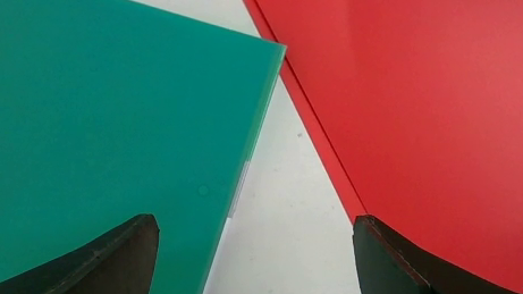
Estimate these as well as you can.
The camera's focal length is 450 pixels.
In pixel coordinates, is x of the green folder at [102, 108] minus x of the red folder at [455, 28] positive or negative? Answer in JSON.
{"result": "negative"}

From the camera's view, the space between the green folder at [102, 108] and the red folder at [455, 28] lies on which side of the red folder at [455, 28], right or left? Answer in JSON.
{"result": "left"}

